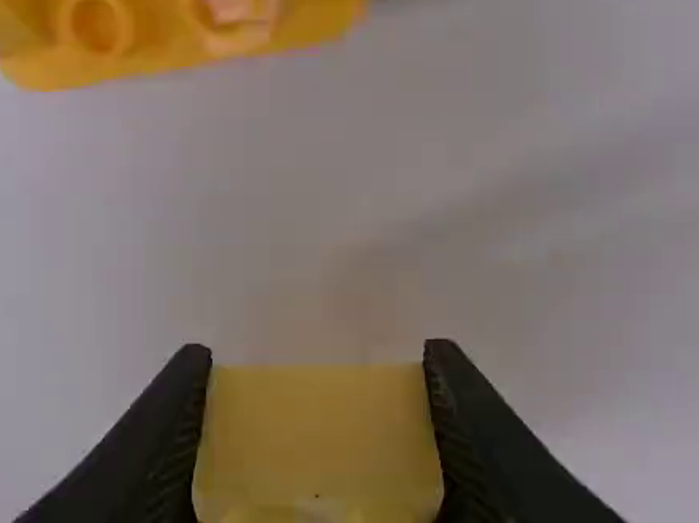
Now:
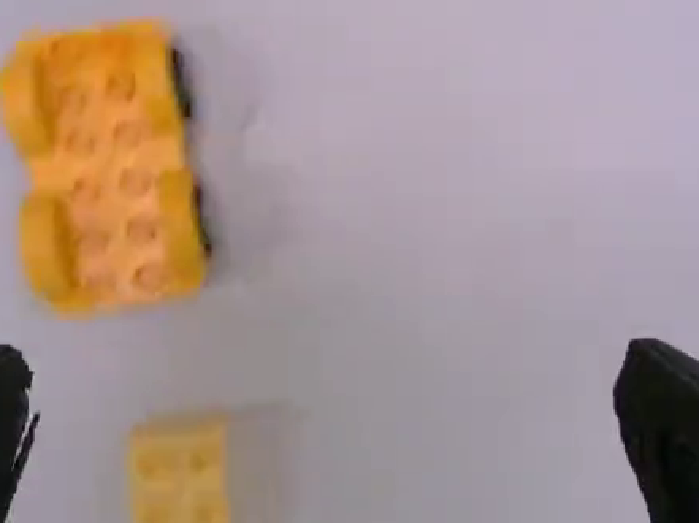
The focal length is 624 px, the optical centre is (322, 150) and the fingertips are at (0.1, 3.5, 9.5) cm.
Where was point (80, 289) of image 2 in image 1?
[56, 24]
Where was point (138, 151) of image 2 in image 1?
out of view
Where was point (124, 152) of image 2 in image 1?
out of view
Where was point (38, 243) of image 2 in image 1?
out of view
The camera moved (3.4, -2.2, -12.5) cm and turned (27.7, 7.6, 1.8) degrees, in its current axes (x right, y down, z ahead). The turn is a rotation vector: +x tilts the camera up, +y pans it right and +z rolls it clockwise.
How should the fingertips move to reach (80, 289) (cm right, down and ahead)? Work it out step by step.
Same point in image 1: (56, 24)
Lens distortion: small
Without the rotation = (56, 24) rotated by (-27.7, -7.6, -1.8) degrees = (-57, 346)
Parallax in x = -57 - 80 = -137 px
Pixels from centre = -57 - 322 = -379 px
Depth = (focal length * move right - pixels from centre * move ahead) / parallax = (624 * 3.4 - (-379) * (-12.5)) / (-137) = (2121.6 - 4737.5) / (-137) = -2615.9 / (-137) = 19.1 cm
Right of the camera = (x - centre x) * depth / focal length = (80 - 322) * 19.1 / 624 = -7.4 cm
Down from the camera = (y - centre y) * depth / focal length = (289 - 150) * 19.1 / 624 = 4.3 cm
Offset = (right, down, depth) - fingertips = (-7.4, 4.3, 19.1) - (0.1, 3.5, 9.5) = (-7.5, 0.8, 9.6) cm
If I closed now, would that point be between the fingertips? no
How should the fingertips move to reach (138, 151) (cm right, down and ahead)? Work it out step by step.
Same point in image 1: out of view, so can't triangulate
Depth ~ 20.0 cm
Right of the camera = (x - centre x) * depth / focal length = (138 - 322) * 20.0 / 624 = -5.9 cm
Down from the camera = (y - centre y) * depth / focal length = (151 - 150) * 20.0 / 624 = 0.0 cm
Offset = (right, down, depth) - fingertips = (-5.9, 0.0, 20.0) - (0.1, 3.5, 9.5) = (-6.0, -3.5, 10.5) cm
If I closed now, would that point be between the fingertips? no
